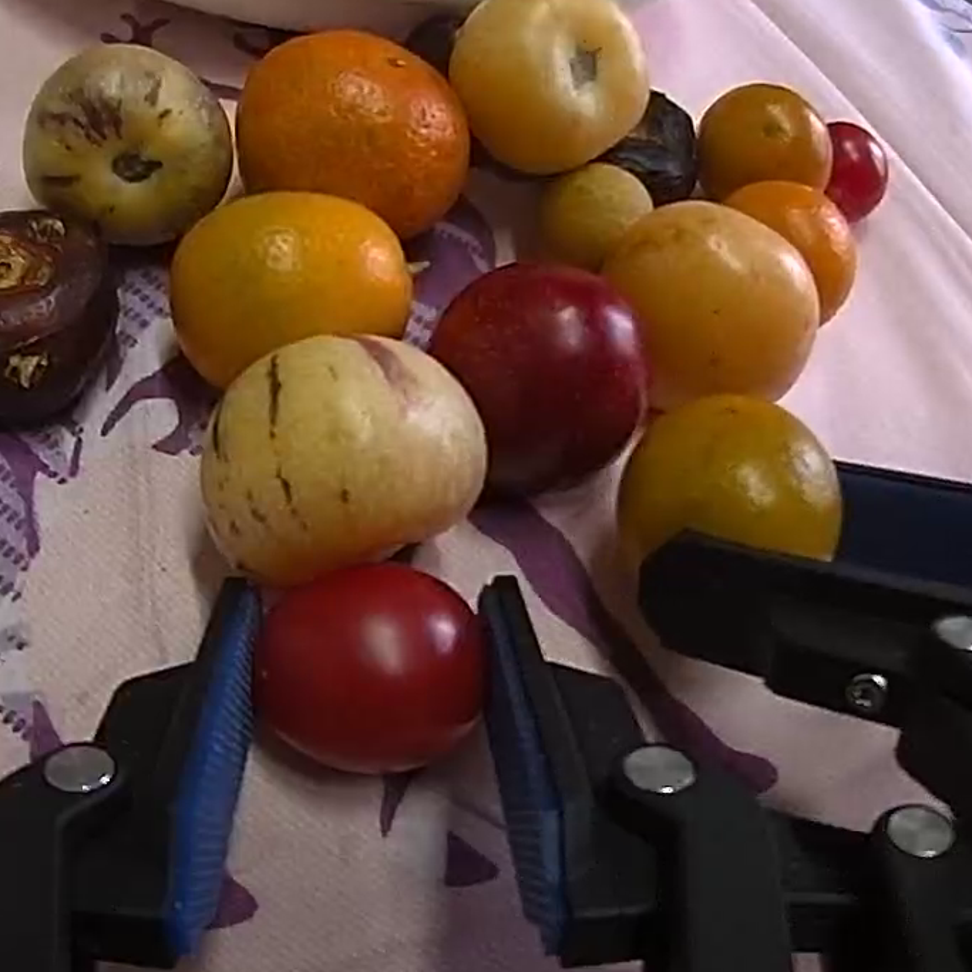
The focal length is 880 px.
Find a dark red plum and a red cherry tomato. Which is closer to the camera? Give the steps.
Dark red plum: at (542, 376), depth ≈ 13.2 cm
Red cherry tomato: at (372, 668), depth ≈ 10.6 cm
Comparison: 10.6 < 13.2
Answer: red cherry tomato
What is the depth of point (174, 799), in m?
0.076
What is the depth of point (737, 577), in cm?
10.9
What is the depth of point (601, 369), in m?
0.133
